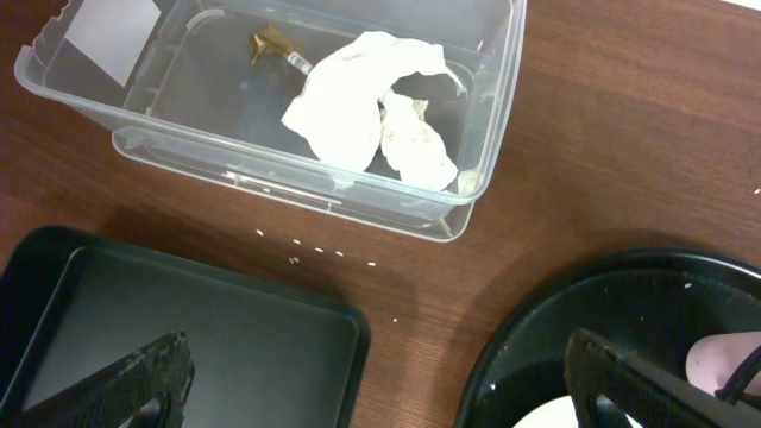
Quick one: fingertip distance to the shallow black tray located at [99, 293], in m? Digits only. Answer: 0.323
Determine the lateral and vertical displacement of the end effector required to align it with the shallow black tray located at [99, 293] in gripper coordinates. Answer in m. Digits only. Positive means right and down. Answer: (-0.233, 0.125)
